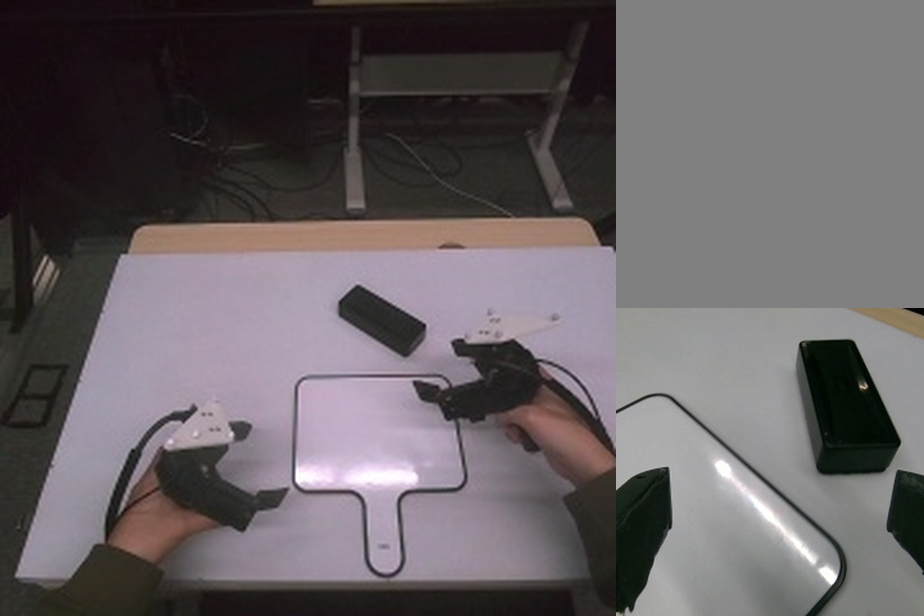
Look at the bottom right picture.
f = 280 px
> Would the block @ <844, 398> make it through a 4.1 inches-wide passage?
Yes.
